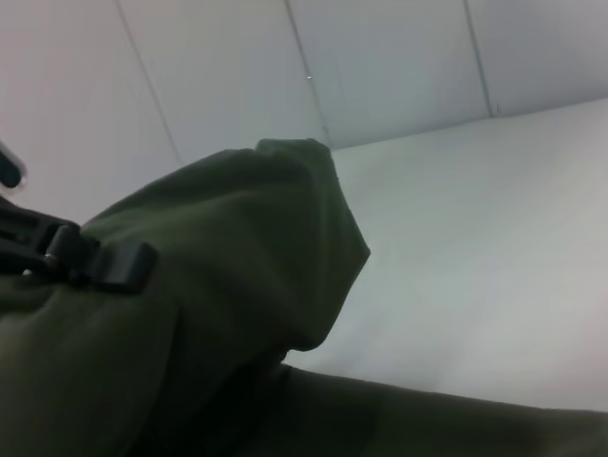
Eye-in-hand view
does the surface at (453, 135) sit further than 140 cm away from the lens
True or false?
False.
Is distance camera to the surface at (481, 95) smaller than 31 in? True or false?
False.
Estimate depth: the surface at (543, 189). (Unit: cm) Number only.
66.1
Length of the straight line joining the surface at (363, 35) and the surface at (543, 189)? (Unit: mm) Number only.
633
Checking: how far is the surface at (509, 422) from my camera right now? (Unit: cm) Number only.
31.8
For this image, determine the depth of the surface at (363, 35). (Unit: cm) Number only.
118.0
